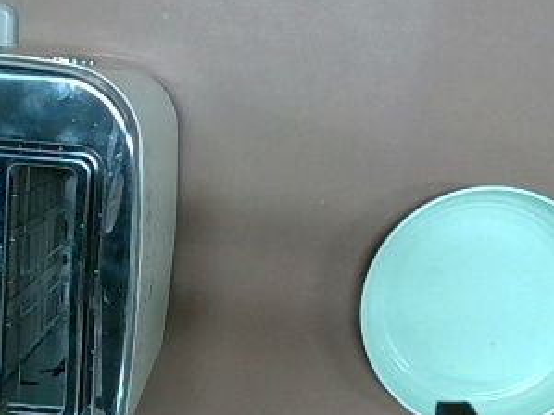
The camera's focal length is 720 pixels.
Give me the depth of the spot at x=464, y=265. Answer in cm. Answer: approx. 57.5 centimeters
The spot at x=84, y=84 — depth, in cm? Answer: approx. 37.1 centimeters
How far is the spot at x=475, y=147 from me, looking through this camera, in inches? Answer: approx. 22.2 inches
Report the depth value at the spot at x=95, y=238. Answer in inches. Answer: approx. 15.2 inches
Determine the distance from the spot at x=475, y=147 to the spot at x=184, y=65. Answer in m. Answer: approx. 0.237 meters
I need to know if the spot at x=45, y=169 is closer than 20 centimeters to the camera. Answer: no
